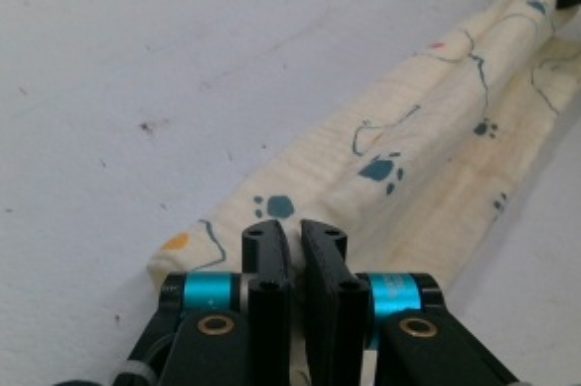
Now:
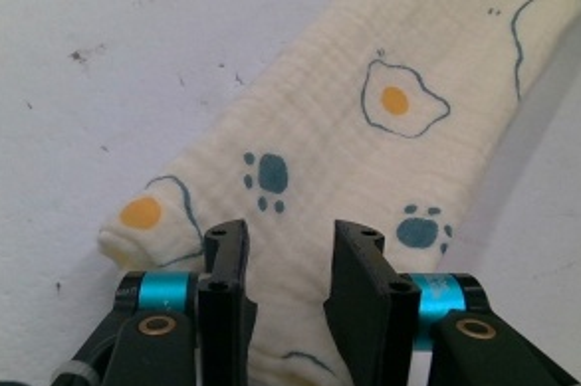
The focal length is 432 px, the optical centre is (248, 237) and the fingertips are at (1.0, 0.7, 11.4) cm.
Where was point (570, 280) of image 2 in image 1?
[552, 358]
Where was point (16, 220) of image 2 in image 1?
[86, 259]
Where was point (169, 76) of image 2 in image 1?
[220, 151]
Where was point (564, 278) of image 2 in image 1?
[546, 356]
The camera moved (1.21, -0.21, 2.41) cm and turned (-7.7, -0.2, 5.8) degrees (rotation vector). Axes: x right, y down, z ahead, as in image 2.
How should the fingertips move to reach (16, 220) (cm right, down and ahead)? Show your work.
In image 1: (86, 259)
Lens distortion: small
Without the rotation = (86, 259) rotated by (7.7, 0.2, -5.8) degrees = (88, 217)
Disparity in x = 88 − 16 = 72 px
Pixels from centre = 88 − 248 = -160 px
Depth = (focal length × move right − pixels from centre × move ahead) / disparity = (432 × 1.21 − (-160) × 2.41) / 72 = (522.72 − (-385.6)) / 72 = 908.32 / 72 = 12.6 cm
Right of the camera = (x − centre x) × depth / focal length = (16 − 248) × 12.6 / 432 = -6.8 cm
Down from the camera = (y − centre y) × depth / focal length = (220 − 237) × 12.6 / 432 = -0.5 cm
Offset = (right, down, depth) − fingertips = (-6.8, -0.5, 12.6) − (1.0, 0.7, 11.4) = (-7.8, -1.2, 1.2) cm
Would the fingertips close on that exact spot? no
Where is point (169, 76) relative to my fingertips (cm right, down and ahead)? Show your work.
In image 1: (220, 151)
Lens distortion: small
Without the rotation = (220, 151) rotated by (7.7, 0.2, -5.8) degrees = (209, 92)
Disparity in x = 209 − 169 = 40 px
Pixels from centre = 209 − 248 = -39 px
Depth = (focal length × move right − pixels from centre × move ahead) / disparity = (432 × 1.21 − (-39) × 2.41) / 40 = (522.72 − (-93.99)) / 40 = 616.71 / 40 = 15.4 cm
Right of the camera = (x − centre x) × depth / focal length = (169 − 248) × 15.4 / 432 = -2.8 cm
Down from the camera = (y − centre y) × depth / focal length = (76 − 237) × 15.4 / 432 = -5.7 cm
Offset = (right, down, depth) − fingertips = (-2.8, -5.7, 15.4) − (1.0, 0.7, 11.4) = (-3.8, -6.4, 4.0) cm
Would the fingertips close on that exact spot? no
